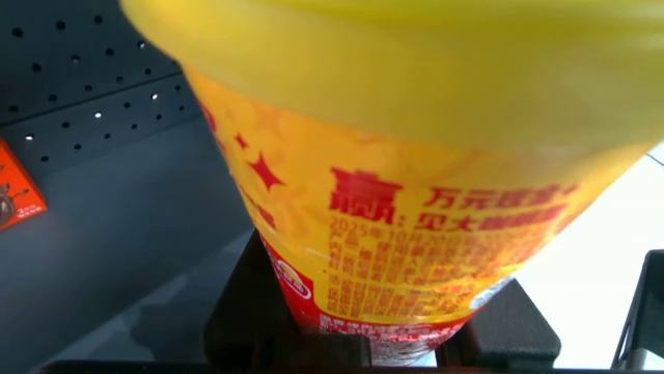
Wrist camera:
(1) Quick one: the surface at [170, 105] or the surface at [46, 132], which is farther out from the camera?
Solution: surface at [170, 105]
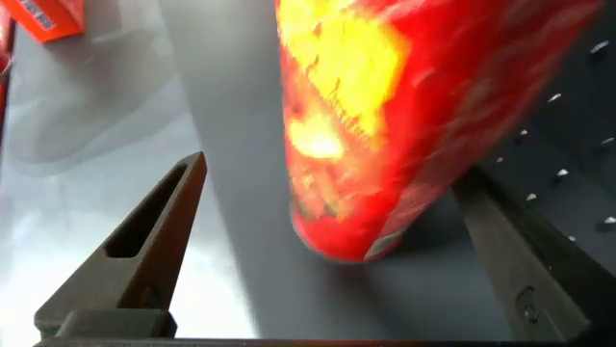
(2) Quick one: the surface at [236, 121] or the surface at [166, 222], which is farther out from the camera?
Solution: surface at [236, 121]
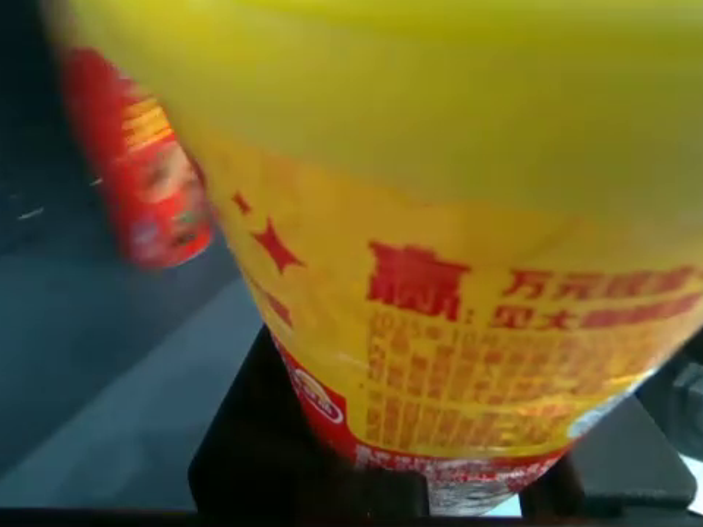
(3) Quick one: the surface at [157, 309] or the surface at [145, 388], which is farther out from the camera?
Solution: surface at [157, 309]
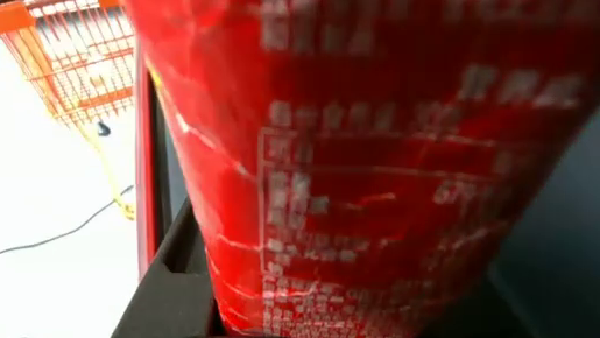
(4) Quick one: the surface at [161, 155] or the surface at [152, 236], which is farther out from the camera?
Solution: surface at [161, 155]
